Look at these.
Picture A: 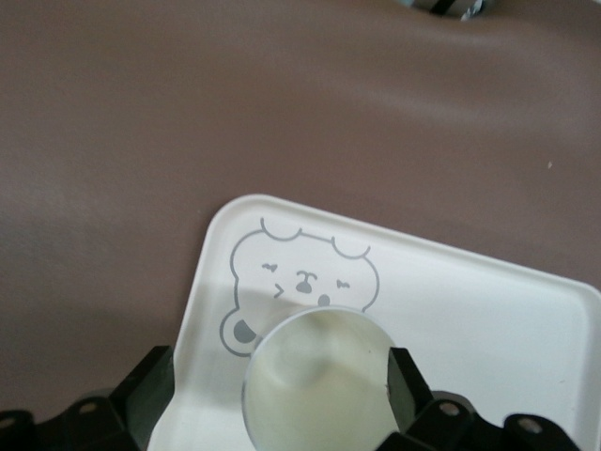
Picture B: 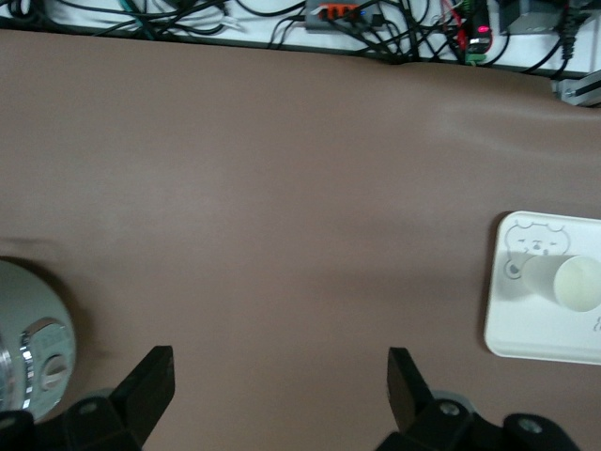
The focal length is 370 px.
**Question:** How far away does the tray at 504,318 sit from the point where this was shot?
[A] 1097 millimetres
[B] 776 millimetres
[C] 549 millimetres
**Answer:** C

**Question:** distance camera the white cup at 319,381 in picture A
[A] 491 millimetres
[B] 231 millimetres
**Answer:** B

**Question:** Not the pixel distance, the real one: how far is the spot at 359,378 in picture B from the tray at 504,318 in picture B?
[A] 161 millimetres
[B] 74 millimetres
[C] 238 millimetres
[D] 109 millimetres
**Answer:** C

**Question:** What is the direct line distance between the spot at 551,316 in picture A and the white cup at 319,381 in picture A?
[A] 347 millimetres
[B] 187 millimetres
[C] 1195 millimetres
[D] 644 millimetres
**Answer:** B

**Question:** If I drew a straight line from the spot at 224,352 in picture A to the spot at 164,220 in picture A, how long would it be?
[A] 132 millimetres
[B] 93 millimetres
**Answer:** B

